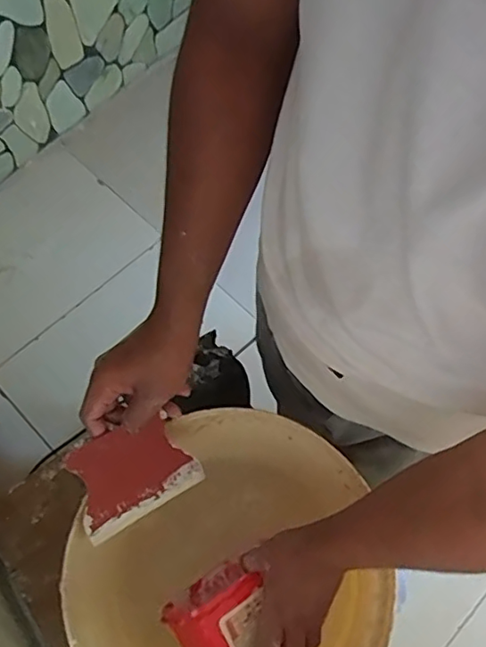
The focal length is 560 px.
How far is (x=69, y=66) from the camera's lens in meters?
1.669

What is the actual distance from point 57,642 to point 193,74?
786 mm

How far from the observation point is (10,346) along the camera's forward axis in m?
1.569

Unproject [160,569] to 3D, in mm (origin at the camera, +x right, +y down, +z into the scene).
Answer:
(-100, 300, 682)

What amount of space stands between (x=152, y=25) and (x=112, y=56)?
0.574ft

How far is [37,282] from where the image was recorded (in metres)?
1.643

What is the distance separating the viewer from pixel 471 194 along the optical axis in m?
0.225

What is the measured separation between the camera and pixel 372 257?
32.5 centimetres

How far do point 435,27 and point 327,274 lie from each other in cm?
16.7

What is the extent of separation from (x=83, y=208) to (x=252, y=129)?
1.443m

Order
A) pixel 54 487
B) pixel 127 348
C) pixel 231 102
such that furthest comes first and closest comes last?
pixel 54 487, pixel 127 348, pixel 231 102

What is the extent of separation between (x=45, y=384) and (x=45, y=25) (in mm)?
955

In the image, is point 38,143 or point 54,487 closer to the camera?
point 54,487

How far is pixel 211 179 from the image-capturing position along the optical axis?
43.9 cm

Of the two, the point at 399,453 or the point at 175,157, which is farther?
the point at 399,453

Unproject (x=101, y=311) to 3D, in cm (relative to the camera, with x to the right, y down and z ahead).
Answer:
(-39.2, -3.2, 156.7)

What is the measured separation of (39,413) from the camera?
4.845 ft

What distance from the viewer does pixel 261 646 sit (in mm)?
543

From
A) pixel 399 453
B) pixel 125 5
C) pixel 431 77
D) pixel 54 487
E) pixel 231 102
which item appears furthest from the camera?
pixel 125 5

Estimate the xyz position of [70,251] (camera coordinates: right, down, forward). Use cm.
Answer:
(-52.1, -21.7, 172.3)

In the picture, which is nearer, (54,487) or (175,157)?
(175,157)

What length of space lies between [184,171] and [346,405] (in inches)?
10.02

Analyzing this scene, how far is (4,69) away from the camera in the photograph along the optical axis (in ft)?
4.926
